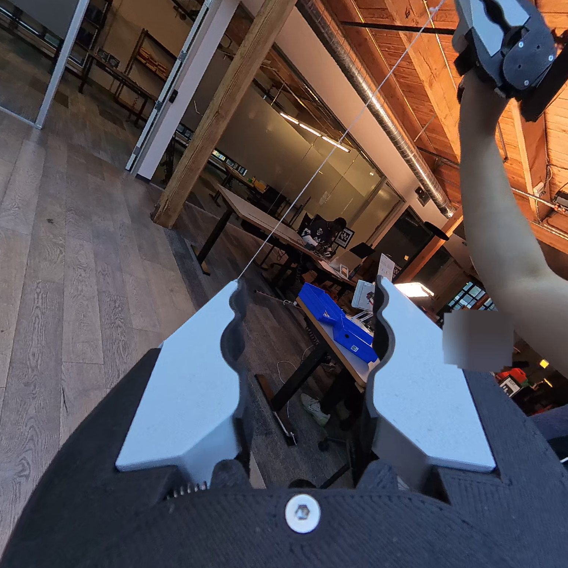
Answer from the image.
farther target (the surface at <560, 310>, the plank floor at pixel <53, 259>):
plank floor at pixel <53, 259>
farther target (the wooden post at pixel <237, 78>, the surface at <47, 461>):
wooden post at pixel <237, 78>
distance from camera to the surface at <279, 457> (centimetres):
164.4
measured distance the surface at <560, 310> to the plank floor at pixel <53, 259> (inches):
93.9
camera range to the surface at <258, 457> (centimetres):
156.1
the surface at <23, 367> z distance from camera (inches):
51.4
